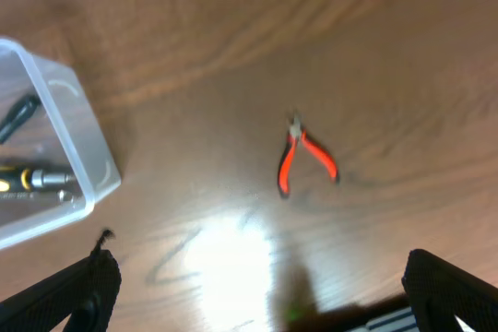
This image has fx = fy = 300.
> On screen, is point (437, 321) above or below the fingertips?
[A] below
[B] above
[A] below
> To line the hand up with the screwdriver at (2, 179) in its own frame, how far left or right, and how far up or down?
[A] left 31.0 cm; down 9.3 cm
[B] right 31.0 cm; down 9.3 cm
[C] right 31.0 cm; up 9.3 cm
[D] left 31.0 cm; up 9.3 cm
[A] left 31.0 cm; down 9.3 cm
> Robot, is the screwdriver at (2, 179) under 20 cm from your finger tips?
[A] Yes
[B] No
[B] No
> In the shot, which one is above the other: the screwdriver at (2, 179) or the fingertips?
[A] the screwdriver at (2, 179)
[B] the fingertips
[A] the screwdriver at (2, 179)
